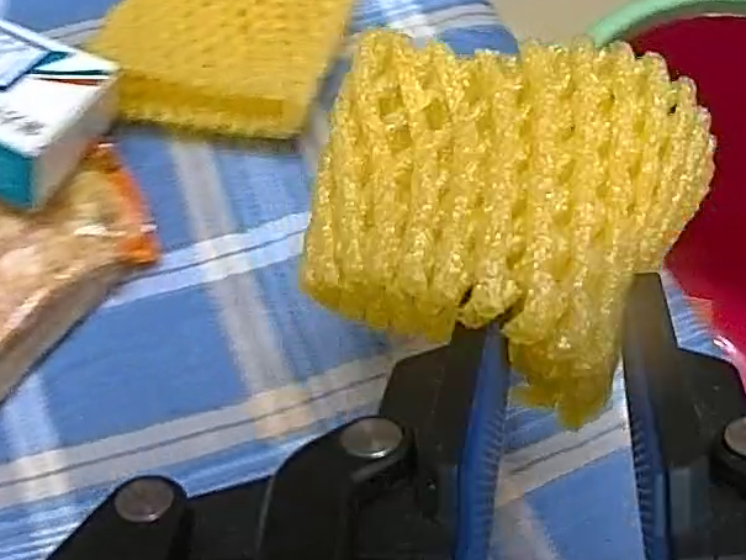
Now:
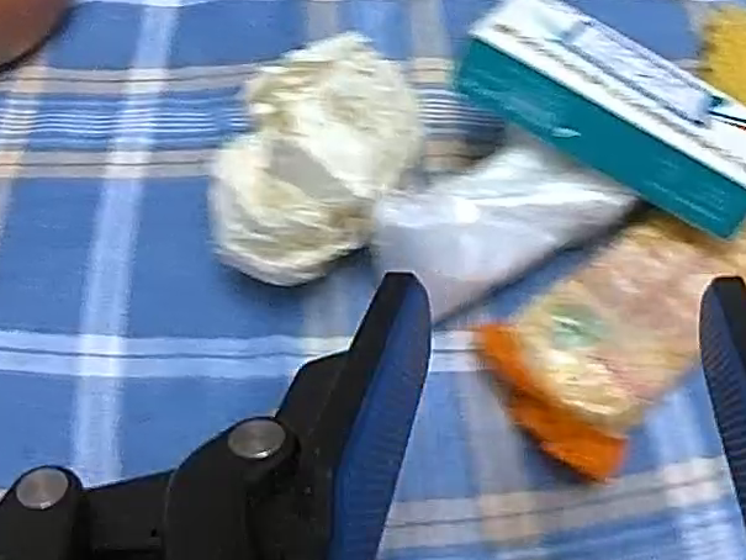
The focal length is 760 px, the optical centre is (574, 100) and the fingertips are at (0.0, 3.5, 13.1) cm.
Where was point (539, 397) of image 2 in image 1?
out of view
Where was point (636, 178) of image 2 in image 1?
out of view
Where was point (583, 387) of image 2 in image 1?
out of view
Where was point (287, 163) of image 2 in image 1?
out of view
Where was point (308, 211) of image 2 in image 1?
out of view
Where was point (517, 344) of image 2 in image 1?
out of view
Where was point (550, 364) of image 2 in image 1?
out of view
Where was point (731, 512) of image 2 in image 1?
[78, 509]
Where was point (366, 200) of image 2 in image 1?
out of view
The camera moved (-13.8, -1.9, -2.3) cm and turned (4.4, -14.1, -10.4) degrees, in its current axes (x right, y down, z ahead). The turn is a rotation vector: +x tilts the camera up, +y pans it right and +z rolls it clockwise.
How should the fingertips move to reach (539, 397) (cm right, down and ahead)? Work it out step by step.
Match in image 1: out of view, so can't triangulate
Depth by eye ≈ 17.3 cm
Right of the camera ≈ -0.8 cm
Down from the camera ≈ 7.2 cm
Offset = (right, down, depth) - fingertips = (-0.8, 7.2, 17.3) - (0.0, 3.5, 13.1) = (-0.8, 3.7, 4.2) cm
Between the fingers? no
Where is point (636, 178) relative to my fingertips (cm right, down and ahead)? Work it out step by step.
Match in image 1: out of view, so can't triangulate
Depth by eye ≈ 19.9 cm
Right of the camera = (x - centre x) * depth / focal length = (636 - 574) * 19.9 / 760 = 1.6 cm
Down from the camera = (y - centre y) * depth / focal length = (178 - 100) * 19.9 / 760 = 2.0 cm
Offset = (right, down, depth) - fingertips = (1.6, 2.0, 19.9) - (0.0, 3.5, 13.1) = (1.6, -1.5, 6.8) cm
Between the fingers? no
